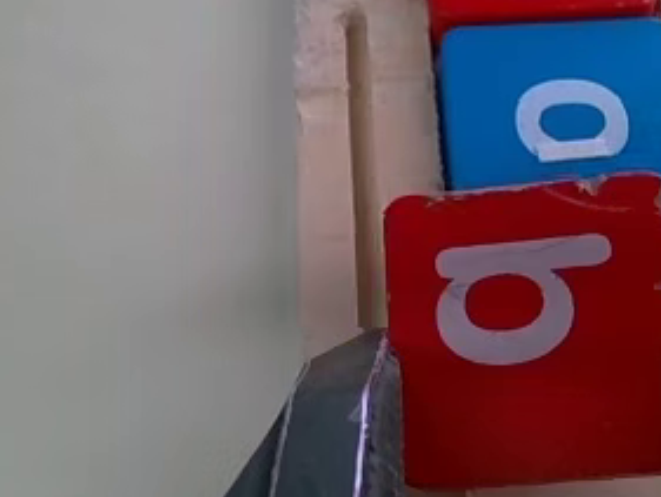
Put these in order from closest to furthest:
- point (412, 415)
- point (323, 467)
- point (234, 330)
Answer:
point (323, 467), point (412, 415), point (234, 330)

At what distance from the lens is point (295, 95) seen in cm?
13.4

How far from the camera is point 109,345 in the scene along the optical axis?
122mm

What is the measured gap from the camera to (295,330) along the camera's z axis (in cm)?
11.9

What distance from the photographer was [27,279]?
0.127 m

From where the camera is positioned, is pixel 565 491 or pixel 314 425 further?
pixel 565 491

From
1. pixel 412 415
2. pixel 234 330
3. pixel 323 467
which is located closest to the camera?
pixel 323 467

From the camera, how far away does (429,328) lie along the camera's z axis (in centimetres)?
9.5

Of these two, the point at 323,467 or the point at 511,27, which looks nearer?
the point at 323,467

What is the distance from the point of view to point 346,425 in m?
0.076

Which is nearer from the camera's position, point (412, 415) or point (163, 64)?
point (412, 415)

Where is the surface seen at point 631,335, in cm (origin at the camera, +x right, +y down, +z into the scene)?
(3.0, 0.9, 8.9)

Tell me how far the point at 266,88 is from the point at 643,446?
0.076 m

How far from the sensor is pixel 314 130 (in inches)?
4.95

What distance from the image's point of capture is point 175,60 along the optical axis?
13.9cm

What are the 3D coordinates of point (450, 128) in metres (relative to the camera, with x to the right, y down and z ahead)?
(0.016, -0.015, 0.120)

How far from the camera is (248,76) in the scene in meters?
0.137

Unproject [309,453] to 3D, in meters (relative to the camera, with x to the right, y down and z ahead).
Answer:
(-0.001, 0.016, 0.073)

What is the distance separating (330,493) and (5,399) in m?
0.066

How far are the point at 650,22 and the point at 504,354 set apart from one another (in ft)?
0.193

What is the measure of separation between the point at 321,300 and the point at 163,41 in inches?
1.97
